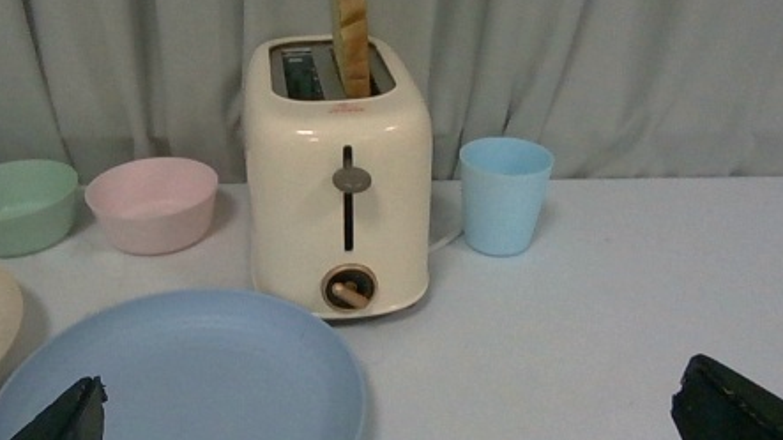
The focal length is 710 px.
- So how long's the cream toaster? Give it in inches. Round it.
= 8
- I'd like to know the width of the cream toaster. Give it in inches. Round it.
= 5
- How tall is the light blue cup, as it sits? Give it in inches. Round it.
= 3
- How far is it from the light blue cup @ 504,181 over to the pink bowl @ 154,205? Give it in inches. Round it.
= 13
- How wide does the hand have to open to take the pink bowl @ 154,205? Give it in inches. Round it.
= 4
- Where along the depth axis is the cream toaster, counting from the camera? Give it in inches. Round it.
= 17
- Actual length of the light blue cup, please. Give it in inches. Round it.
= 4
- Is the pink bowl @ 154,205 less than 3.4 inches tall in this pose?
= yes
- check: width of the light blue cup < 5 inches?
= yes
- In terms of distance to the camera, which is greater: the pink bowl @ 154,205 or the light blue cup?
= pink bowl
